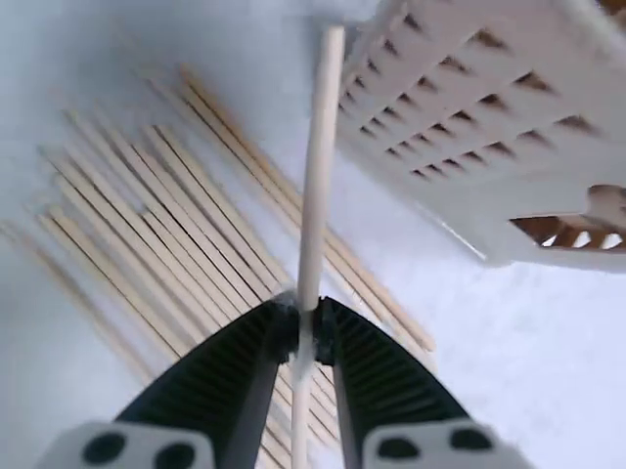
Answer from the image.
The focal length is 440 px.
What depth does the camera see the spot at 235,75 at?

215 mm

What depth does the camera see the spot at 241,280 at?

217 mm

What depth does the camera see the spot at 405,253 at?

236 mm

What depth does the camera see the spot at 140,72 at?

206 mm

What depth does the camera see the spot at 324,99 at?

124 mm

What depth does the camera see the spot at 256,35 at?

216 mm

